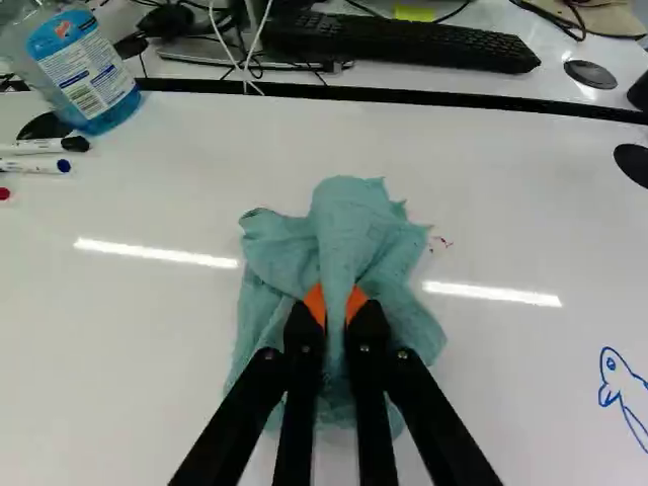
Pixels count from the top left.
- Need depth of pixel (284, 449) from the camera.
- 3.3in
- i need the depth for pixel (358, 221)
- 7.1in
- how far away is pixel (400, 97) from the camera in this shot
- 14.3in
